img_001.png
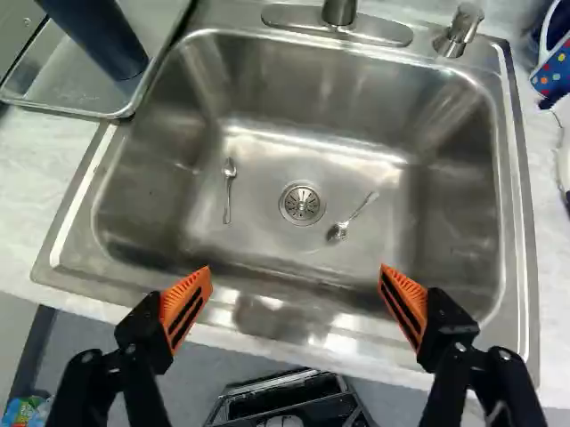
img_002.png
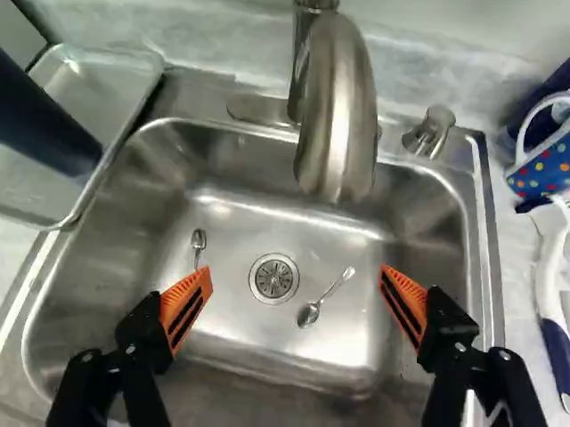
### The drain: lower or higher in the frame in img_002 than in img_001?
lower

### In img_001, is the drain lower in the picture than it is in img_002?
no

